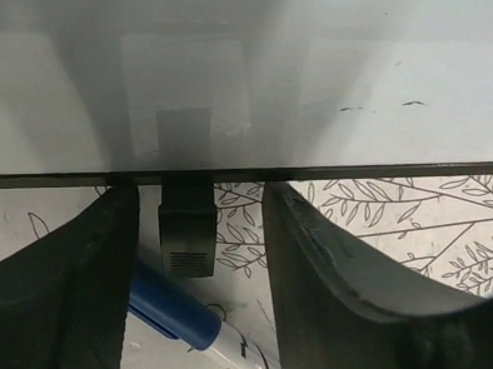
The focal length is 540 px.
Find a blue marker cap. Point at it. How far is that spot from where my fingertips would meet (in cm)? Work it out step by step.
Where the fingertips would meet: pixel (202, 191), depth ~ 14.9 cm
Blue marker cap: pixel (165, 307), depth ~ 15.1 cm
Forward = object depth - fingertip depth = 15.1 - 14.9 = 0.2 cm
Right of the fingertips ~ -1.0 cm
Down from the fingertips ~ 3.3 cm
Total distance = sqrt(forward**2 + right**2 + down**2) = sqrt(0.2**2 + (-1.0)**2 + 3.3**2) = 3.5 cm
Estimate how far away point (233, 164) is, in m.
0.126
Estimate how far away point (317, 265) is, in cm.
8.8
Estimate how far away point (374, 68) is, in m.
0.096
